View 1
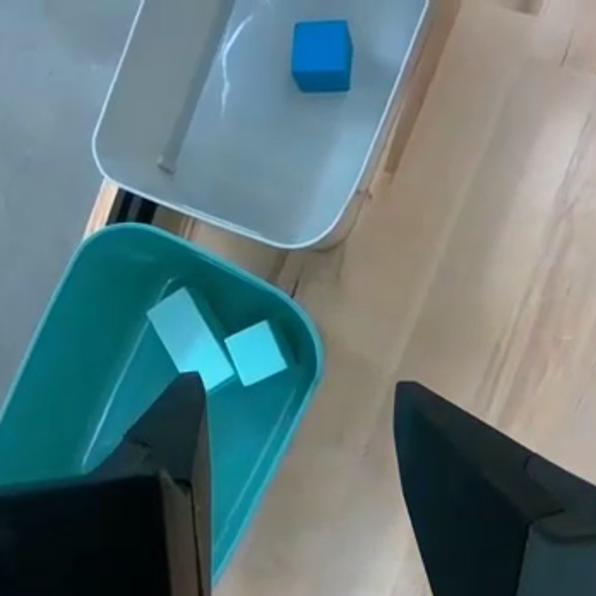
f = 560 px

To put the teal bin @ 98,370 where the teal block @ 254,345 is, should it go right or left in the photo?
right
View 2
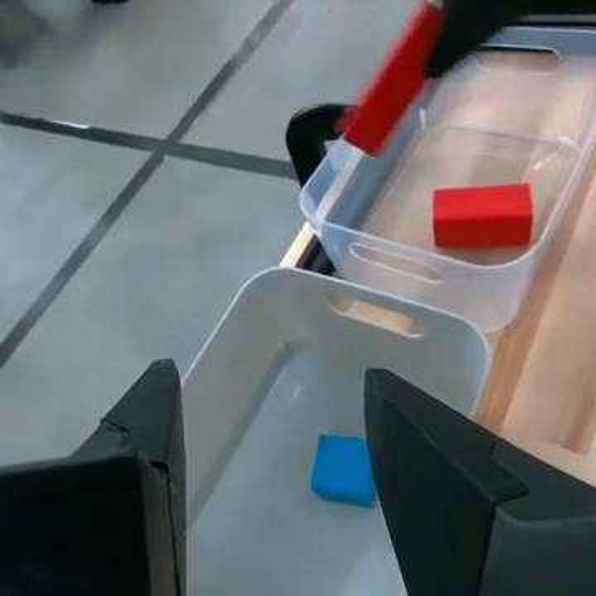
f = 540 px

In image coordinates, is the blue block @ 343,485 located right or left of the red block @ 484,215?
left
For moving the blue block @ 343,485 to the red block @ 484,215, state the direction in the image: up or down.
up
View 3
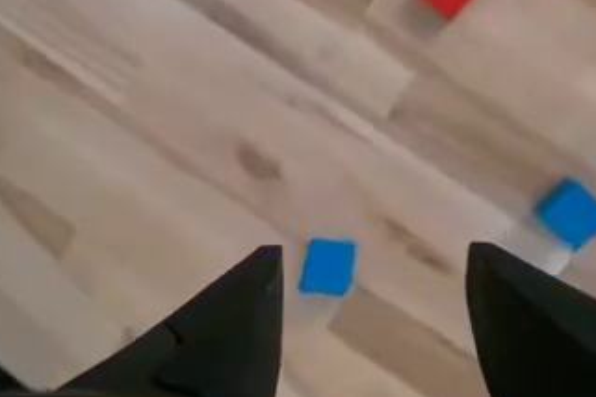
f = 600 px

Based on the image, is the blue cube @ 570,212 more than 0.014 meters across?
yep
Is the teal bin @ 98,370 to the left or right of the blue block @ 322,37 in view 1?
left
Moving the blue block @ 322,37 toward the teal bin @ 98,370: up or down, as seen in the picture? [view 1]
down
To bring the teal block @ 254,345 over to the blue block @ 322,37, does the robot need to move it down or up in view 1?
up
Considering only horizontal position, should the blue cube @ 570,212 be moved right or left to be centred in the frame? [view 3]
left
